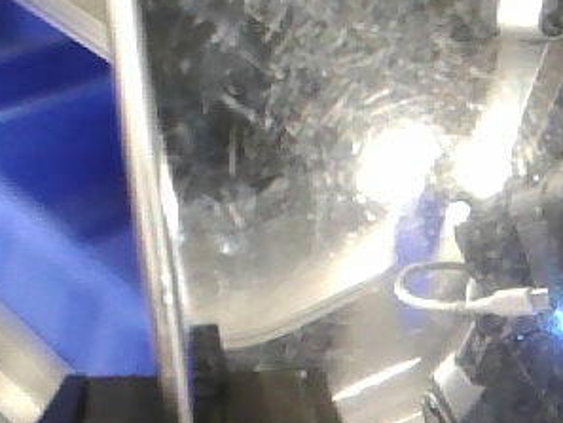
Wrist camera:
I want to know how far the point at <95, 386> is from the camera. Use cm. No need to be exact. Answer in a sentence.

The camera sees the point at <95, 386> at a depth of 11 centimeters.

I want to know how far the tray near <351, 35> is from the camera. Use cm. No need to be exact. Answer in a sentence.

The camera sees the tray near <351, 35> at a depth of 15 centimeters.

I want to know how far the point at <514, 40> is from the camera. Use cm. No need to be exact. Answer in a sentence.

The camera sees the point at <514, 40> at a depth of 17 centimeters.

I want to know how far the point at <95, 308> is from the camera. Use cm. No need to be exact. Answer in a sentence.

The camera sees the point at <95, 308> at a depth of 93 centimeters.

I want to know how far the point at <179, 55> is from the camera. Use cm. No need to be exact. Answer in a sentence.

The camera sees the point at <179, 55> at a depth of 13 centimeters.

